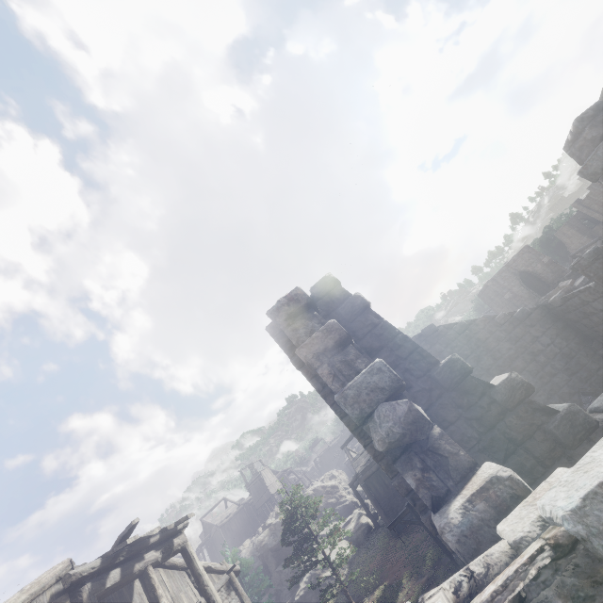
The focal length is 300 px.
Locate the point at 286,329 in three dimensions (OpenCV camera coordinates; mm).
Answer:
(-238, 454, 4922)

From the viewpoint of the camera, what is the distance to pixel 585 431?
513cm

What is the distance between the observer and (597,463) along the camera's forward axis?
1158 millimetres

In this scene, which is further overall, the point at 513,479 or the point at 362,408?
the point at 362,408

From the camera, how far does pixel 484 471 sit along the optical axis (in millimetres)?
2695

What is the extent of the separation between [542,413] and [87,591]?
1180cm

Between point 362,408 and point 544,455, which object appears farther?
point 544,455

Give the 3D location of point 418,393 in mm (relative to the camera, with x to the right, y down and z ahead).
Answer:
(2369, 1855, 6090)

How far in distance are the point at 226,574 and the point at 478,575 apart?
62.0 ft

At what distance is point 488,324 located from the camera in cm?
1473

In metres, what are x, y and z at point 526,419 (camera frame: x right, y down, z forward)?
(4.07, 2.14, 5.46)

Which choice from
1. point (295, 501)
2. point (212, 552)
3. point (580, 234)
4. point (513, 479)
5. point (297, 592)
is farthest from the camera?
point (580, 234)

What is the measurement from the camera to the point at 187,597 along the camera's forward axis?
42.0ft

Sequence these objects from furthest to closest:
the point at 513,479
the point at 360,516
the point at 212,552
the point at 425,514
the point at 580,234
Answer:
1. the point at 580,234
2. the point at 212,552
3. the point at 360,516
4. the point at 425,514
5. the point at 513,479

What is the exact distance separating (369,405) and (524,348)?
14163 millimetres

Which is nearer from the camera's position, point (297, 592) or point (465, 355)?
point (465, 355)

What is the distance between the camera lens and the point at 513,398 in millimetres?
5613

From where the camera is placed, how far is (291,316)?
5090mm

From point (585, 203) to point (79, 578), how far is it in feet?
272

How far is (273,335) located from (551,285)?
112ft

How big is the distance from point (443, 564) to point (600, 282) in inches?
690

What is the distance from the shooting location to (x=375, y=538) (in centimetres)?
2886

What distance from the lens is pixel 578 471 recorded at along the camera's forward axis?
3.98ft
